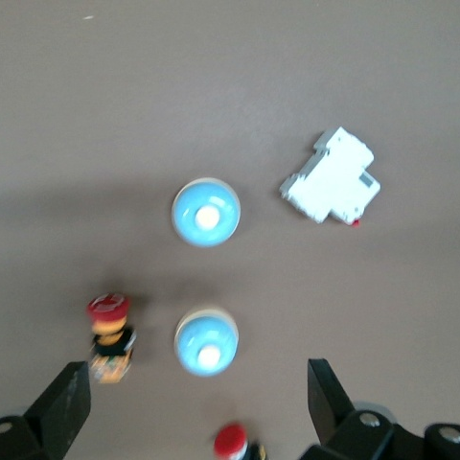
(1) How much reach is still needed along the approach axis to get level with the light blue domed bell @ (x=206, y=205), in metres? Answer in a sentence.
Solution: The forward distance from the fingertips along the approach axis to the light blue domed bell @ (x=206, y=205) is 0.169 m.
(2) Report the light blue domed bell @ (x=206, y=205)'s offset above or below the gripper's aim line in the end effector's frame. [metres] Answer in a sentence.
Solution: Relative to where the jaws point in the wrist view, the light blue domed bell @ (x=206, y=205) is 0.063 m up.
